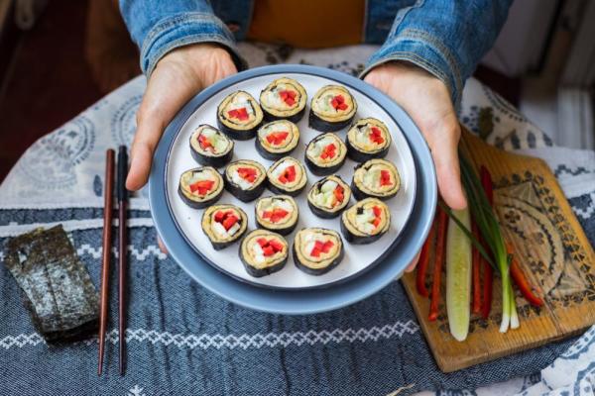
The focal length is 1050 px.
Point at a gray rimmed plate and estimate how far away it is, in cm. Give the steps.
Position in the image: (354, 267)
Edges: (150, 194), (433, 186)
Size in pixels = √((433 - 150)² + (194 - 186)²) = 283 px
Actual size ≈ 26.8 cm
Distance = focal length × actual size / size in pixels = 1050 × 26.8 / 283 = 99.4 cm
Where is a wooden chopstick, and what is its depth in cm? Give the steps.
Position in the image: (105, 250)
Edges: (99, 373), (111, 149)
Size in pixels = √((111 - 99)² + (373 - 149)²) = 224 px
Actual size ≈ 22.8 cm
Distance = focal length × actual size / size in pixels = 1050 × 22.8 / 224 = 106.9 cm
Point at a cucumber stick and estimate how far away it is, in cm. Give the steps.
Position in the image: (458, 275)
Edges: (458, 211), (458, 340)
Size in pixels = 340 - 211 = 129 px
Actual size ≈ 12.9 cm
Distance = focal length × actual size / size in pixels = 1050 × 12.9 / 129 = 105.0 cm
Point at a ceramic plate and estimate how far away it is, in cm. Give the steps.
Position in the image: (297, 295)
Edges: (155, 224), (434, 210)
Size in pixels = √((434 - 155)² + (224 - 210)²) = 279 px
Actual size ≈ 25.7 cm
Distance = focal length × actual size / size in pixels = 1050 × 25.7 / 279 = 96.7 cm
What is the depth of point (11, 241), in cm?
104.7
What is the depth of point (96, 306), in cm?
101.8
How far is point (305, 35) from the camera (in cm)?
119.1
